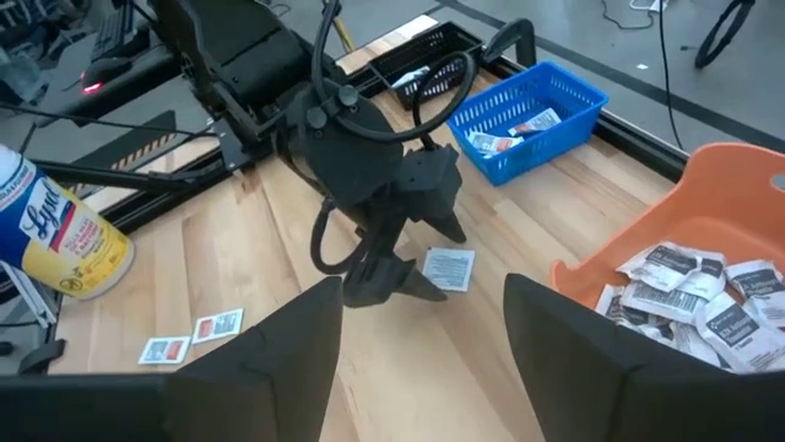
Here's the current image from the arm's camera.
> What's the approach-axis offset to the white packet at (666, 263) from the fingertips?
198 millimeters
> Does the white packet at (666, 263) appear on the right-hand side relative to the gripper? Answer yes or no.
yes
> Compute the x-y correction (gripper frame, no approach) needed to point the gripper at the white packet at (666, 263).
right 219 millimeters and down 90 millimeters
